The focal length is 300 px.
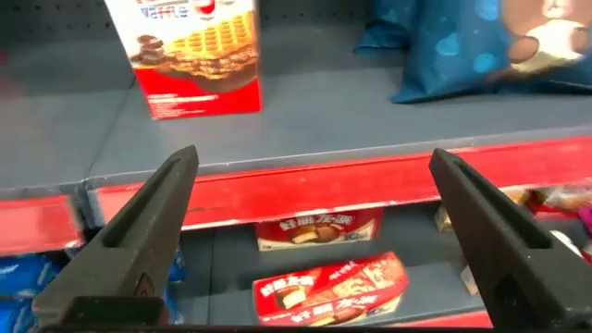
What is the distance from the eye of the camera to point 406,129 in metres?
0.259

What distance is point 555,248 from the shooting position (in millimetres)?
76

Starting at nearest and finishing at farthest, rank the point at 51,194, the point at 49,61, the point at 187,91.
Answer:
the point at 51,194, the point at 187,91, the point at 49,61

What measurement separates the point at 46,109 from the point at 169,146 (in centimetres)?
15.5

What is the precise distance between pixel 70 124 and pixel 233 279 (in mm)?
428

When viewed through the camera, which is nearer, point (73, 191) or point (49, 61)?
point (73, 191)

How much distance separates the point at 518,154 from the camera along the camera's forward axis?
249 millimetres

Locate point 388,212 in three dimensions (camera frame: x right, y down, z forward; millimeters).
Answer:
(222, 109, 713)

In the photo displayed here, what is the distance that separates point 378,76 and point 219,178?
0.705ft

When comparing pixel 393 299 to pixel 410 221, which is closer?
pixel 393 299

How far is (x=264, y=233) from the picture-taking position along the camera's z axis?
2.025ft

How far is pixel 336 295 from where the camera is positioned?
472 millimetres

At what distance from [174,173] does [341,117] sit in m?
0.196

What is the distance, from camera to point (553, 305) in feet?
0.210

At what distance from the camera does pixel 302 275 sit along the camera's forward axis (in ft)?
1.654

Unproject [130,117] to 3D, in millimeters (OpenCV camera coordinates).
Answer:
(-157, -47, 287)

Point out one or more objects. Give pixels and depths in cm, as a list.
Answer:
- blue bag [472,46]: 24.7 cm
- wafer box [198,55]: 25.4 cm

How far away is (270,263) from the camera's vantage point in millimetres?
627
